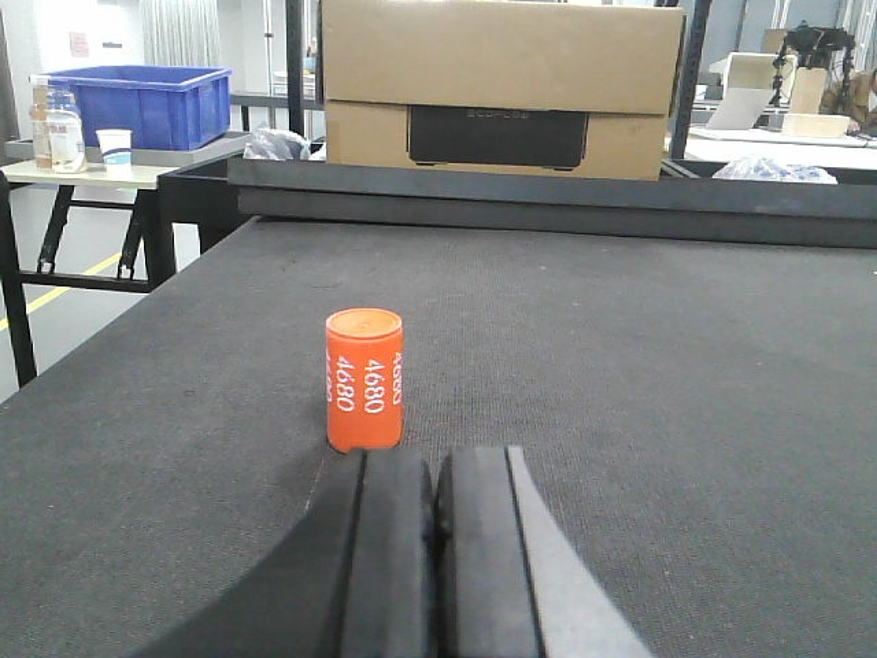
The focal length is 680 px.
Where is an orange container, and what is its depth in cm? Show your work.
Position in the image: (363, 336)
Edges: (326, 380), (400, 380)
Span in the image = 400 − 326 = 74 px
Actual span ≈ 4.3 cm
Depth = focal length × actual span / span in the image = 680 × 4.3 / 74 = 39.5 cm
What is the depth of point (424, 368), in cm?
52.5
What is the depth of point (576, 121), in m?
0.913
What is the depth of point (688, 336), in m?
0.606
